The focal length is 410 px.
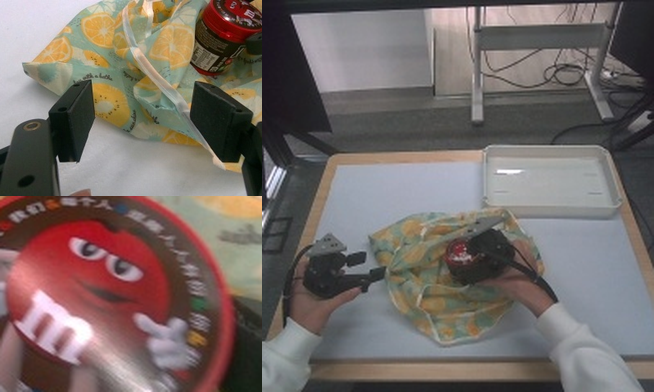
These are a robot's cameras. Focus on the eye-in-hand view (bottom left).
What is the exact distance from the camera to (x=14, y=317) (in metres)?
0.080

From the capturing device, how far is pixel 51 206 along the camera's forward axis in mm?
95

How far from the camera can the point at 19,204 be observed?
9.4 cm

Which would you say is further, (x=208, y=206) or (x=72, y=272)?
(x=208, y=206)

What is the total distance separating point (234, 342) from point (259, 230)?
50 mm

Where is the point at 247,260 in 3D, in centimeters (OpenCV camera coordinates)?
(3.2, -0.9, 12.9)

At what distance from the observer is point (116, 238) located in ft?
0.307

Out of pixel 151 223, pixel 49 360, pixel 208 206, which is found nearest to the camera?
pixel 49 360

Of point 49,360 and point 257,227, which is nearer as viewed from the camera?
point 49,360

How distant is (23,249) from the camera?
0.087 m

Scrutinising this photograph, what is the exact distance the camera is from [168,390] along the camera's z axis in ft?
0.269

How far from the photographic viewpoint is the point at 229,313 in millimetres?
93

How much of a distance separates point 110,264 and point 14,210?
0.087ft

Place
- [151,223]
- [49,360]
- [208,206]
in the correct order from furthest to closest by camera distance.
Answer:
[208,206] > [151,223] > [49,360]

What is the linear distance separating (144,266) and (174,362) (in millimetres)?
21

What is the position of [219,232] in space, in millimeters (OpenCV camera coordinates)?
(25, -18, 129)

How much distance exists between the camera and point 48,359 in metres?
0.078

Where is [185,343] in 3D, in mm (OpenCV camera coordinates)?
(10, 10, 86)

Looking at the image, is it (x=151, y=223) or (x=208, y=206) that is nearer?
(x=151, y=223)

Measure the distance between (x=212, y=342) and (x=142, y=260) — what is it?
0.072 feet

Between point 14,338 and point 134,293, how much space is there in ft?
0.088

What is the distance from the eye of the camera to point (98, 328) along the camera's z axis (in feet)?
0.270

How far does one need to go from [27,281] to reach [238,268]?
68 mm
